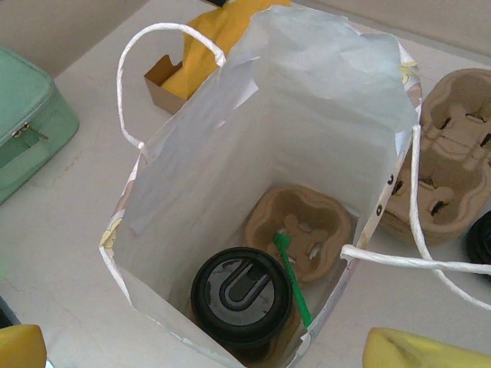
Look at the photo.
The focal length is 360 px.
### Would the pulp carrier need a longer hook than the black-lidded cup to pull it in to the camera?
Yes

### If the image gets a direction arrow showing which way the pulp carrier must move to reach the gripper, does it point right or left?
Left

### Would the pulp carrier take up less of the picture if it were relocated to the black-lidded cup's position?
No

